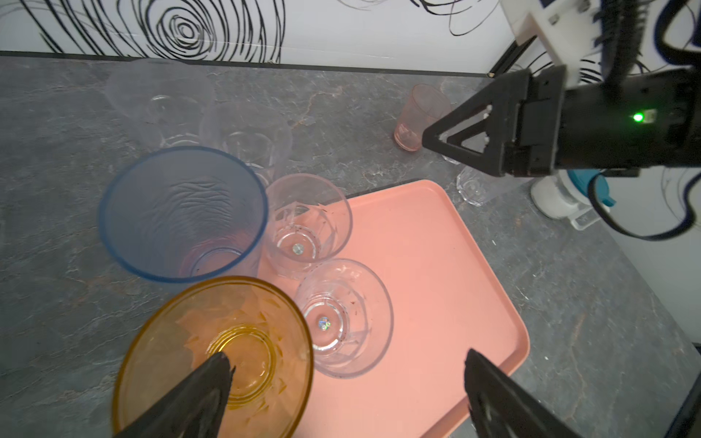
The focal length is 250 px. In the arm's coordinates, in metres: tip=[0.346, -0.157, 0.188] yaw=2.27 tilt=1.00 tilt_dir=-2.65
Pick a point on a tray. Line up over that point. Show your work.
Tray: pixel (412, 241)
Where the gripper would land: (322, 365)
Offset right in the image ≈ 0.158 m
Offset up in the image ≈ 0.148 m
Image right, in the arm's axes = (cos(yaw), sin(yaw)) = (cos(2.27), sin(2.27)) = (-0.644, 0.765)
Image up, in the arm's axes = (-sin(yaw), cos(yaw)) = (-0.765, -0.644)
Move = offset right × image right + offset up × image up = 0.158 × (-0.644, 0.765) + 0.148 × (-0.765, -0.644) = (-0.215, 0.026) m
Target = tip + move = (0.346, -0.157) + (-0.215, 0.026) = (0.131, -0.131) m
Length of the move = √((-0.215)² + 0.026²) = 0.217 m
Lined up before moving (within 0.02 m)? 0.217 ≥ 0.02, so no
